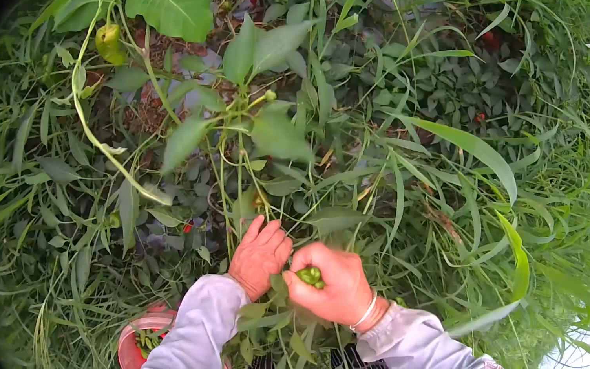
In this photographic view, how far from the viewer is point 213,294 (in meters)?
0.314

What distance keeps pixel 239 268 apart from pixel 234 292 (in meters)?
0.041

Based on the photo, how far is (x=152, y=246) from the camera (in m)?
0.602

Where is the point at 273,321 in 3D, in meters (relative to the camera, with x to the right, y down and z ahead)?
(-0.036, 0.196, 0.307)

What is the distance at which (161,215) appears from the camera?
448 millimetres

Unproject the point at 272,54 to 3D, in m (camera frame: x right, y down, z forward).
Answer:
(-0.020, -0.102, 0.170)

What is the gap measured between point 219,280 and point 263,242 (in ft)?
0.296

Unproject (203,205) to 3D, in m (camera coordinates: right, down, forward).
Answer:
(-0.185, 0.040, 0.459)

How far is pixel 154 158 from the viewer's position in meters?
0.505

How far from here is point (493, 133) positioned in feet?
1.281

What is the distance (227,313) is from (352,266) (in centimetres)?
20.0

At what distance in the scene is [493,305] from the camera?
28.5cm

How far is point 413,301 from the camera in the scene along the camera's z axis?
0.481 meters

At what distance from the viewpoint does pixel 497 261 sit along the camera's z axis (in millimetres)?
330

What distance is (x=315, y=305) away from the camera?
23.0 centimetres
